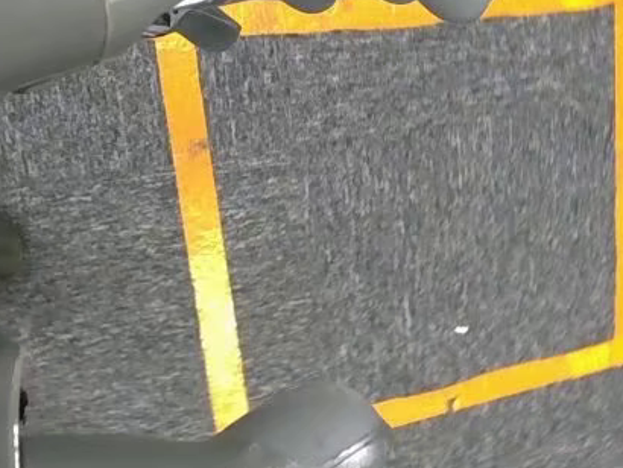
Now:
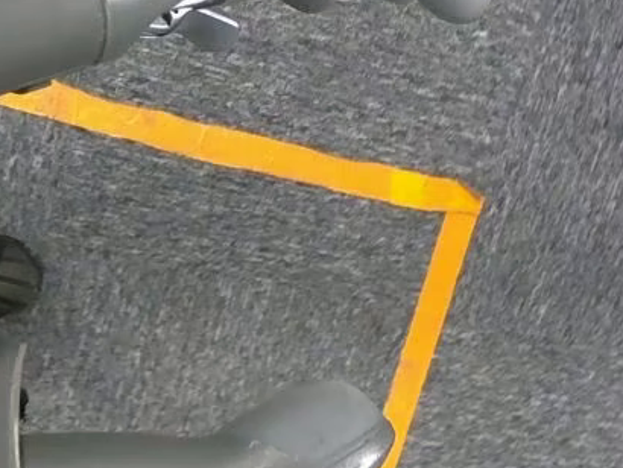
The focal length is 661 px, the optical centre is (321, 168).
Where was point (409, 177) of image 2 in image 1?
moved
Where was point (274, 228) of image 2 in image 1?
moved
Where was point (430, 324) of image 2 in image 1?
moved
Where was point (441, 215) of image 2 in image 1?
moved
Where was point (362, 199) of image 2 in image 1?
moved
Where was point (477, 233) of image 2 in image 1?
moved
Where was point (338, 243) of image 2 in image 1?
moved
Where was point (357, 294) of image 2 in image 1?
moved
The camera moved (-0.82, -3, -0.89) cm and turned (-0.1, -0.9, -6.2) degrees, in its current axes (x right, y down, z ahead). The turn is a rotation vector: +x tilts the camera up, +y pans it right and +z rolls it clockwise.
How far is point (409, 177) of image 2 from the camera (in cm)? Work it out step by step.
In image 1: it moved, so can't triangulate
Depth by eye: about 3.4 cm
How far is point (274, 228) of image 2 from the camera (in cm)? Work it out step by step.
In image 1: it moved, so can't triangulate
Depth by eye: about 3.3 cm
